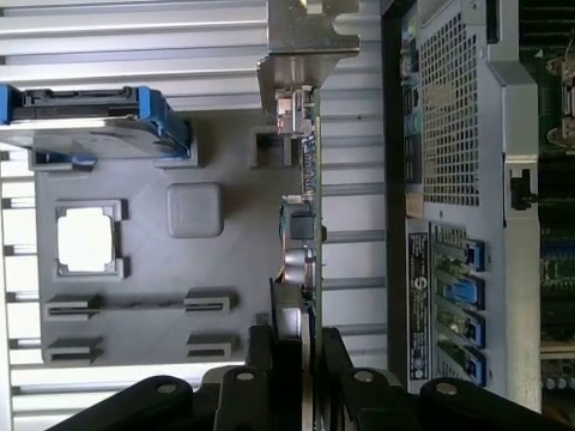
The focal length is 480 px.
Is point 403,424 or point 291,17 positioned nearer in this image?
point 403,424

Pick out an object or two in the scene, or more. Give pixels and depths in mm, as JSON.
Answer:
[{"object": "drive", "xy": [74, 120], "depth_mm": 230}]

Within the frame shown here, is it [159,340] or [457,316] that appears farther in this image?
[159,340]

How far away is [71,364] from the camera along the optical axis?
361 millimetres

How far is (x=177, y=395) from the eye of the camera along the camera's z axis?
10.7 centimetres

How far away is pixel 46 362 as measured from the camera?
1.180ft

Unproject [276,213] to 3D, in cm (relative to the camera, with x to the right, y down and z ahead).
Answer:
(-1.0, -0.2, 38.9)

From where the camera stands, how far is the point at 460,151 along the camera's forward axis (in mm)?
275

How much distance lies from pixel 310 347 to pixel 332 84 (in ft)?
0.93

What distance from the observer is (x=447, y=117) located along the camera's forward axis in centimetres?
29.3

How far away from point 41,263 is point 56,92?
197 millimetres

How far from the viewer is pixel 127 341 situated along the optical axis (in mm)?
385

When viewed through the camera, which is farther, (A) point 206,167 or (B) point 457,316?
(A) point 206,167

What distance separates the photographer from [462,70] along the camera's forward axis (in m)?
0.27

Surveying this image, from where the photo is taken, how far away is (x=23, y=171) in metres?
0.38

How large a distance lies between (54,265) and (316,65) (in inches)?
12.17

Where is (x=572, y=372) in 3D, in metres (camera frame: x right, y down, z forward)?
(0.225, 0.125, 0.390)

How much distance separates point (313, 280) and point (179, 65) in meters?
0.28
